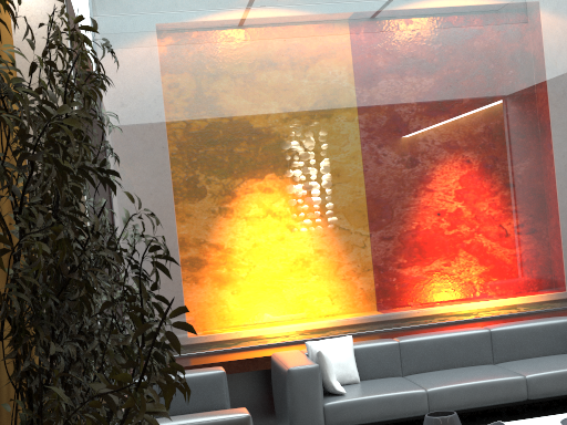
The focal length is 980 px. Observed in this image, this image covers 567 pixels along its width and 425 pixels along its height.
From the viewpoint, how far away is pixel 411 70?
28.9ft

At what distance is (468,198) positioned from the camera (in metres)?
8.85

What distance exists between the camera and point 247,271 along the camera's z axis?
8557 millimetres

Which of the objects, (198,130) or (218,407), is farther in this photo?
(198,130)

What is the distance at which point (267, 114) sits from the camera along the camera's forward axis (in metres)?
8.60

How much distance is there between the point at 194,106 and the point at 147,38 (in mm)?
694

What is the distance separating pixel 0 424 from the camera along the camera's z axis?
3.17 metres

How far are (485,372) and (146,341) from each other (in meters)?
4.66

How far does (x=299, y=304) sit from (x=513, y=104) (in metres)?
2.68

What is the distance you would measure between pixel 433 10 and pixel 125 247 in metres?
3.45

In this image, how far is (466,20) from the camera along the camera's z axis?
887cm

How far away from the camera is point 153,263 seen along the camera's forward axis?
2.77m

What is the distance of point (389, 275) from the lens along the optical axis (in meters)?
8.73

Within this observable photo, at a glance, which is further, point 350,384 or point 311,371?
point 350,384

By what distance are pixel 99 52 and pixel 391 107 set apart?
257cm

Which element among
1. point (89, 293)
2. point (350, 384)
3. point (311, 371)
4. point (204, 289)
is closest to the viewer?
point (89, 293)

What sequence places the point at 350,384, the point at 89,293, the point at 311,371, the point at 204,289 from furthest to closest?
the point at 204,289
the point at 350,384
the point at 311,371
the point at 89,293

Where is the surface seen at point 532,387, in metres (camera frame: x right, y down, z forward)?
(1.82, 1.28, 7.04)

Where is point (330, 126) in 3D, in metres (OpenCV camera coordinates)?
(0.42, -0.76, 8.68)

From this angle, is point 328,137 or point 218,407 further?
point 328,137

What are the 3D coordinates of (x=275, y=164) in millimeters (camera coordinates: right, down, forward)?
(-68, -419, 8607)

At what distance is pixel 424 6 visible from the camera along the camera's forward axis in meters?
8.83

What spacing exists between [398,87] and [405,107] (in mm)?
190
